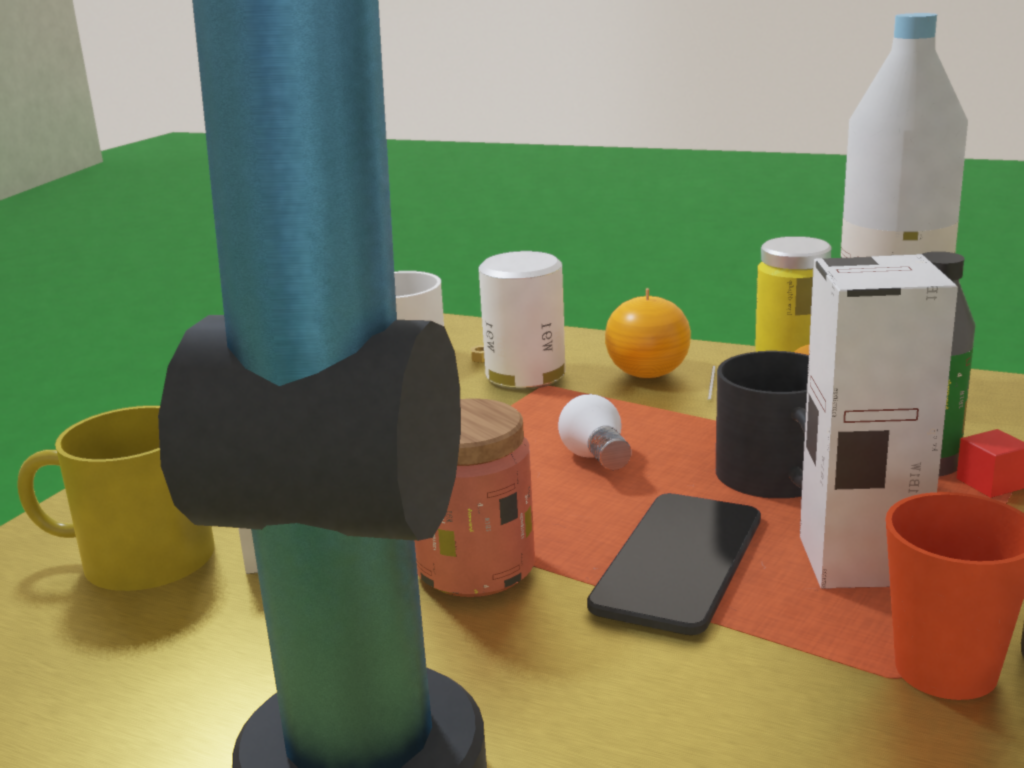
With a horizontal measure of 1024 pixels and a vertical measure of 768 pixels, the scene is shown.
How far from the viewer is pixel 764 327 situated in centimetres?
100.1

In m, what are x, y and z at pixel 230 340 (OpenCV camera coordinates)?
(-0.113, -0.017, 0.456)

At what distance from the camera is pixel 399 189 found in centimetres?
493.5

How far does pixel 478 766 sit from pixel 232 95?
32.0cm

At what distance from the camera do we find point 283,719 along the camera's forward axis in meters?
0.520

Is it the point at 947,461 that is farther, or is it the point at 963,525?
the point at 947,461

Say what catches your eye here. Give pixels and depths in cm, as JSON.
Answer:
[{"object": "phone", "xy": [676, 564], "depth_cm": 71.9}, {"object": "bulb", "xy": [594, 431], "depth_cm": 84.9}]

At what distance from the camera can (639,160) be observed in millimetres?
5255

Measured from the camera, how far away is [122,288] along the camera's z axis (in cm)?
373.5

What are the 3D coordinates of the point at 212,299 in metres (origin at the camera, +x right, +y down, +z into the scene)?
(-0.943, -0.266, 3.570)

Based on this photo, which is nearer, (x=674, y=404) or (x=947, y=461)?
(x=947, y=461)

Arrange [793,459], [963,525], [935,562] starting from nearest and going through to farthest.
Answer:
1. [935,562]
2. [963,525]
3. [793,459]

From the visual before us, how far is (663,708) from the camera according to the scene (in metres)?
0.603

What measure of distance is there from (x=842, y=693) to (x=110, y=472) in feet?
1.487

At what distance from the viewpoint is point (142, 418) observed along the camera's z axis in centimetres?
78.5

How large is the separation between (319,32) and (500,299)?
58.6cm

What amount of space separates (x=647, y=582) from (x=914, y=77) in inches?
17.32

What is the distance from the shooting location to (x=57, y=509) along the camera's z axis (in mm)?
852
